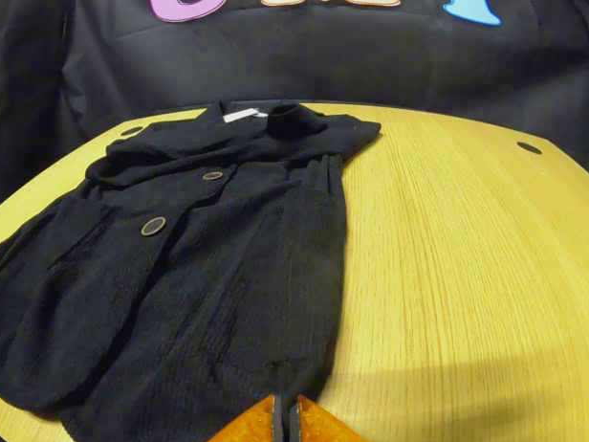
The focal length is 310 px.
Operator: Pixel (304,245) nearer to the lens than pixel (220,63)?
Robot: Yes
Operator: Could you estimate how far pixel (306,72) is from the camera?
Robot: 81.4 cm
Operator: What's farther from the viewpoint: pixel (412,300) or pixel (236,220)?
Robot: Pixel (236,220)
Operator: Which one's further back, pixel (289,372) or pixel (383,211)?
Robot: Pixel (383,211)
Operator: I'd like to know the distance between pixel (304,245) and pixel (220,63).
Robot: 85.8 cm
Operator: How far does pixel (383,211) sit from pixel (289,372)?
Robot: 18.4 cm
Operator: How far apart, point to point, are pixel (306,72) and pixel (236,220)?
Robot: 75.9 cm
